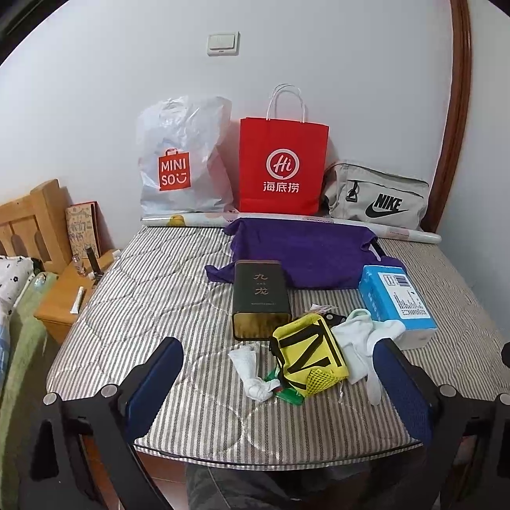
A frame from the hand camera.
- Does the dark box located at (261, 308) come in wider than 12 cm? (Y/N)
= N
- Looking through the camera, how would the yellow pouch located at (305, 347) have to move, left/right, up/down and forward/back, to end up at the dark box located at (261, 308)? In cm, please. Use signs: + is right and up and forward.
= [-5.6, 4.6, 2.5]
